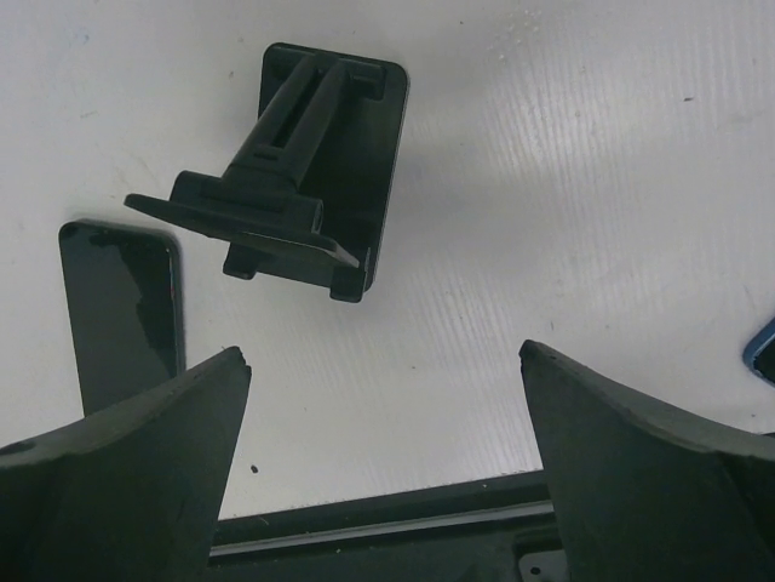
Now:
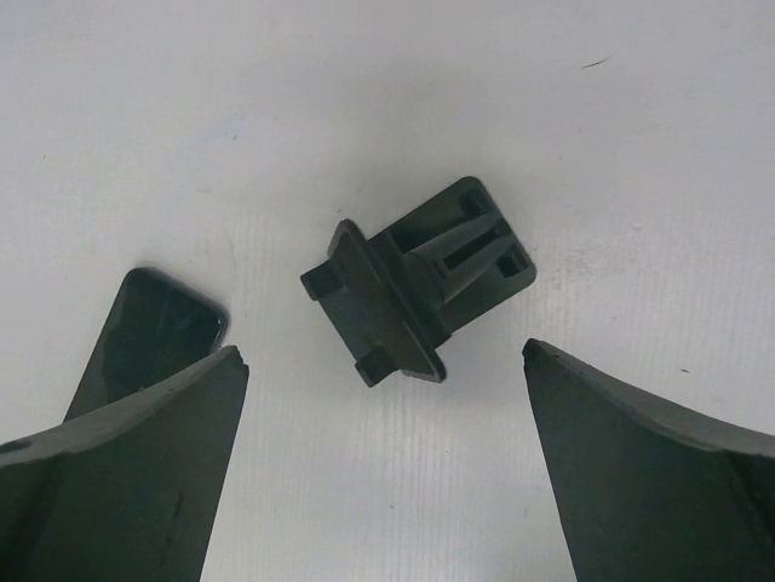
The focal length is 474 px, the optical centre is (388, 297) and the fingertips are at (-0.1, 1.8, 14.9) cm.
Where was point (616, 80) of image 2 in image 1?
out of view
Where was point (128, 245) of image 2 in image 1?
[50, 207]
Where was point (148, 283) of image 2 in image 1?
[83, 234]
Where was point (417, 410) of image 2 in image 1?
[401, 272]
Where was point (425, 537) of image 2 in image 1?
[455, 380]
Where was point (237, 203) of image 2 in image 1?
[127, 113]
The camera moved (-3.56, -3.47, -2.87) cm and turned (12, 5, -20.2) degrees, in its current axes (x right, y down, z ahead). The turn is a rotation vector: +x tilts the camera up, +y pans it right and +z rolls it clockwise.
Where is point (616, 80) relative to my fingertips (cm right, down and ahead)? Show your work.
Match in image 1: out of view, so can't triangulate
Depth by eye ≈ 25.3 cm
Right of the camera ≈ 12.3 cm
Down from the camera ≈ -11.7 cm
From the fingertips = (right, down, depth) − fingertips = (12.3, -11.7, 25.3) − (-0.1, 1.8, 14.9) = (12.4, -13.5, 10.4) cm
Between the fingers? no
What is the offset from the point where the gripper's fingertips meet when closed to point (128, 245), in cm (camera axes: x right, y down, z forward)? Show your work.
Match in image 1: (50, 207)
Lens distortion: small
Without the rotation = (50, 207) rotated by (-12, -5, 20.2) degrees = (38, 183)
Shift in x = 38 − 128 = -90 px
Pixels from centre = 38 − 388 = -350 px
Depth = (focal length × move right − pixels from centre × move ahead) / shift = (474 × (-3.56) − (-350) × (-2.87)) / (-90) = (-1687.44 − 1004.5) / (-90) = -2691.94 / (-90) = 29.9 cm
Right of the camera ≈ -16.6 cm
Down from the camera ≈ -3.3 cm
From the fingertips = (right, down, depth) − fingertips = (-16.6, -3.3, 29.9) − (-0.1, 1.8, 14.9) = (-16.5, -5.1, 15.0) cm
Between the fingers? no
